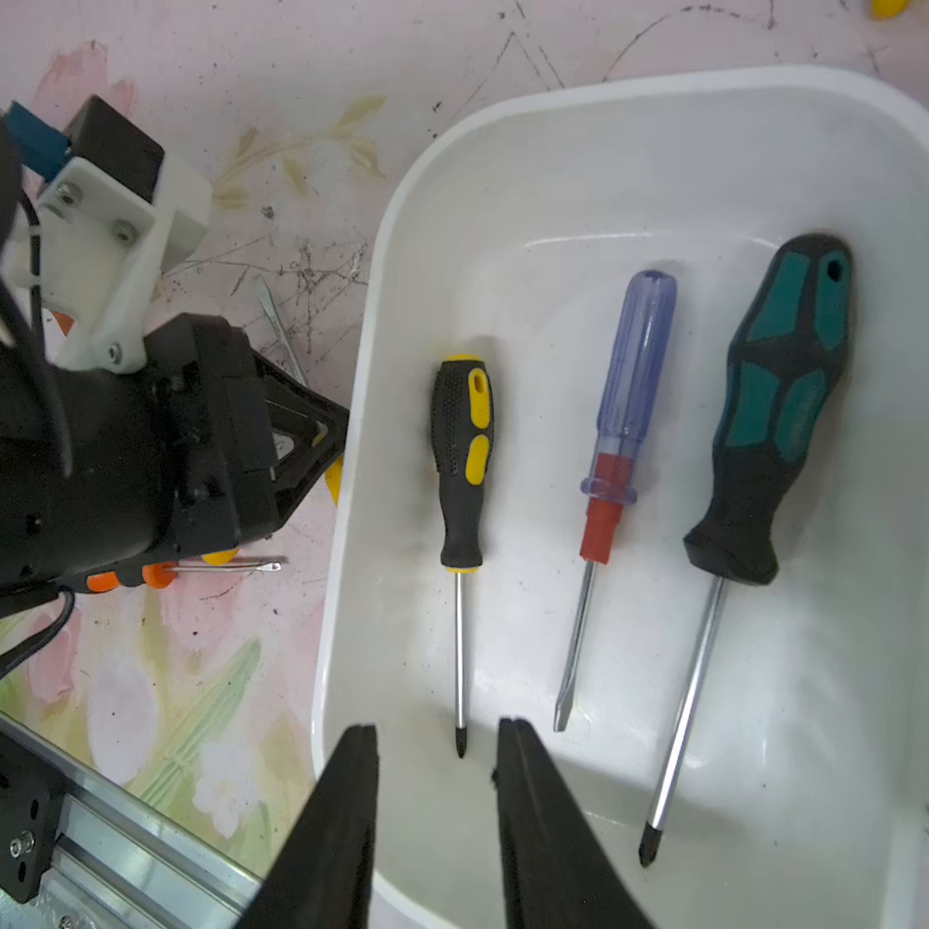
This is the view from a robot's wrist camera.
To get my fingers lined up with the white storage box @ [618, 128], which way and how far do I move sideways?
A. left 5.9 cm B. right 5.9 cm
B
image from the wrist: is it up or down to get on the white storage box @ [618, 128]
A. up B. down
A
For this image, determine the depth of the white storage box @ [618, 128].
A. 8.4 cm B. 16.9 cm C. 33.7 cm D. 4.2 cm
B
